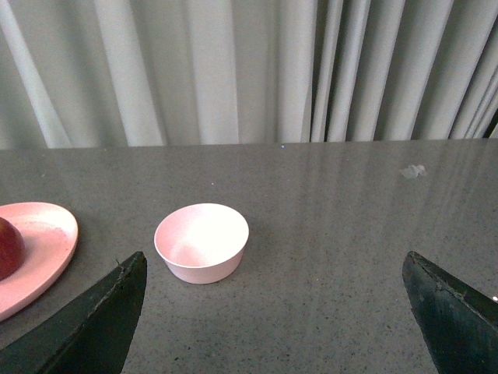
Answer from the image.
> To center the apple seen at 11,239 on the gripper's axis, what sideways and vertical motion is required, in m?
Left: 0.306m, then down: 0.175m.
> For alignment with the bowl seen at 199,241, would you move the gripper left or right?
Left.
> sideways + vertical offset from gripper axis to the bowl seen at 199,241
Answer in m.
Left: 0.081m, then down: 0.217m.
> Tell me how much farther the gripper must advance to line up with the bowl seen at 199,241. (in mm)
275mm.
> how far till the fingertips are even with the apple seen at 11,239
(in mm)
224mm.
